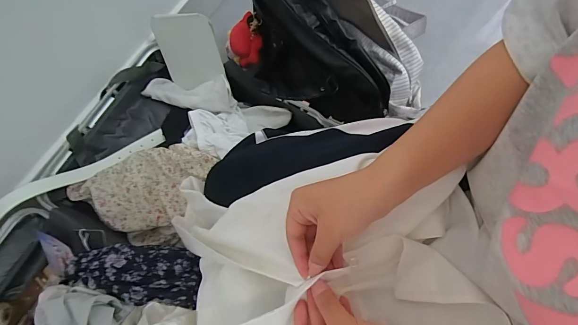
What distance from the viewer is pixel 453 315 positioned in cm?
30.2

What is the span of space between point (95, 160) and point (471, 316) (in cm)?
68.3

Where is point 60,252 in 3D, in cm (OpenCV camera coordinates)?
(-41.9, 16.6, 58.6)

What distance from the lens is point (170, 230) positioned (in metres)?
0.627

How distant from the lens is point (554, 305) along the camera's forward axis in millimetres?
197

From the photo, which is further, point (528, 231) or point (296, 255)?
point (296, 255)

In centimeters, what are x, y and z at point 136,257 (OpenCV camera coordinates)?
(-23.7, 14.7, 49.6)

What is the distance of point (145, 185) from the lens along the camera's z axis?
2.009ft

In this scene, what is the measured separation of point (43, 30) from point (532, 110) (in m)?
0.852

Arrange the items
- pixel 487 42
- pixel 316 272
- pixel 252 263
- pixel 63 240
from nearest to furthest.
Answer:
pixel 316 272 < pixel 252 263 < pixel 63 240 < pixel 487 42

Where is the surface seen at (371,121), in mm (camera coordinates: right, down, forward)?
(111, -56, 430)

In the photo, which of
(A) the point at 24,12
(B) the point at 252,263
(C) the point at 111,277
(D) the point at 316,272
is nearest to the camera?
(D) the point at 316,272

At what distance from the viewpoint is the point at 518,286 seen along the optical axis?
0.224m

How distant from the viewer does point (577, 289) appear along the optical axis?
0.189 m

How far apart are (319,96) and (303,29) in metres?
0.134

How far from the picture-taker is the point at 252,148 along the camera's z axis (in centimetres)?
45.8

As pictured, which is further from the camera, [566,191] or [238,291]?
[238,291]

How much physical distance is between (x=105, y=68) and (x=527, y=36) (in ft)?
2.845

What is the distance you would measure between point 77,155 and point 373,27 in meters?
0.635

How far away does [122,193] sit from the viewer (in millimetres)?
619

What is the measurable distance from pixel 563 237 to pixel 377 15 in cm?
51.1

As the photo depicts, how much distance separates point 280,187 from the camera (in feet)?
1.219
